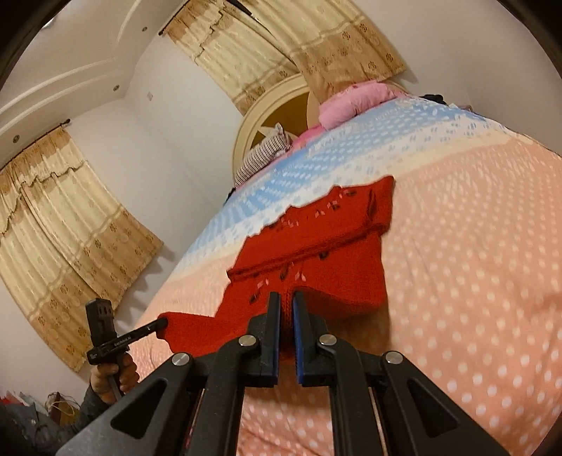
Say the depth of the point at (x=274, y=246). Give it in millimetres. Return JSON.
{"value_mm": 479}
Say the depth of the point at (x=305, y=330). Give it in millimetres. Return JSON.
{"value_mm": 85}
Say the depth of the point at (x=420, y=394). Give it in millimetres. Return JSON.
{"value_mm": 47}
